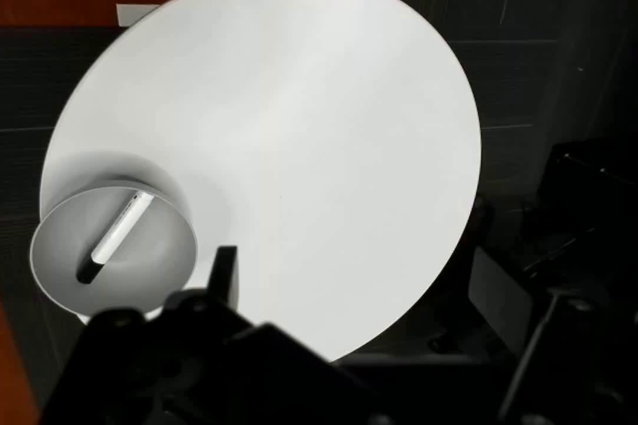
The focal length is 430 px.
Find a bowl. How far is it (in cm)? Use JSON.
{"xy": [156, 254], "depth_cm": 54.2}
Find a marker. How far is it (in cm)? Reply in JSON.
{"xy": [121, 229], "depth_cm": 49.0}
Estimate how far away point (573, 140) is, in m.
1.61
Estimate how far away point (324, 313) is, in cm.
69.7
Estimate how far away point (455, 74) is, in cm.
55.2
